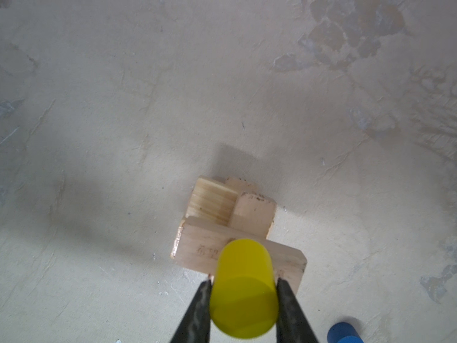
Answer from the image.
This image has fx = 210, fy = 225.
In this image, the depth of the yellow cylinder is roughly 8.5 centimetres.
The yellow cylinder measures 2.6 centimetres across.
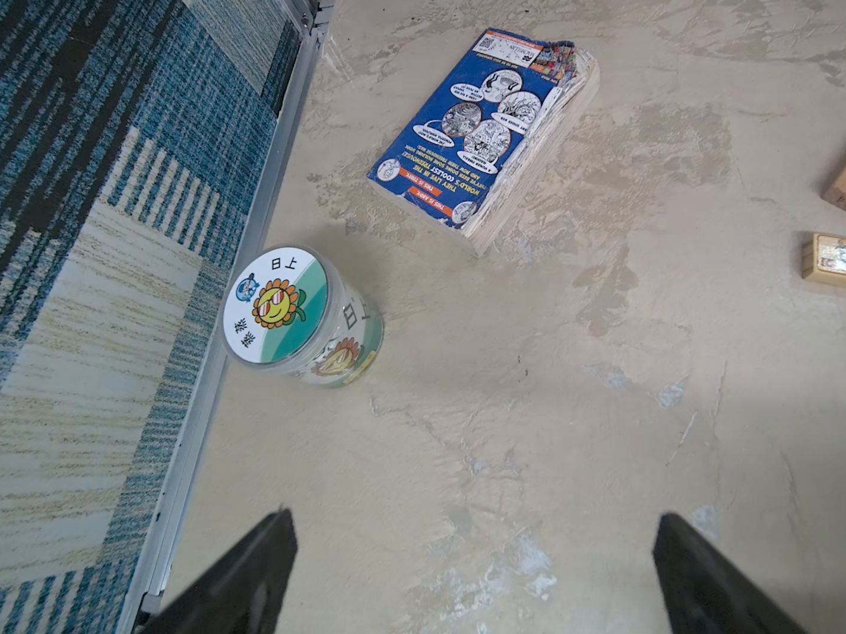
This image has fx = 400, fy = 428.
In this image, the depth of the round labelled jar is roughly 25.4 centimetres.
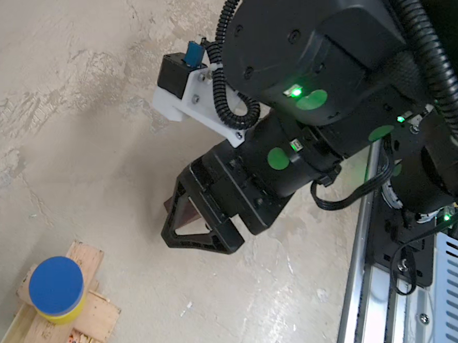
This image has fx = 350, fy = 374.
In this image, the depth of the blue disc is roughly 20.5 centimetres.
